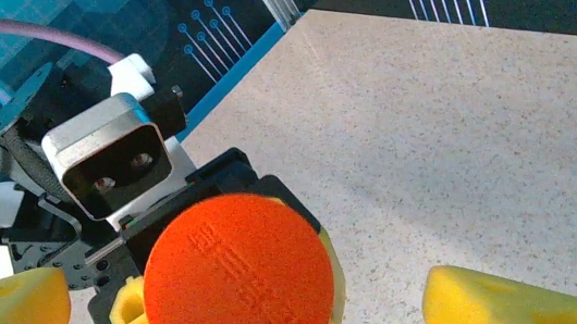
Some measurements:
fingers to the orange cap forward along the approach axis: 0.8 cm
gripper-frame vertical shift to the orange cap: 0.9 cm down
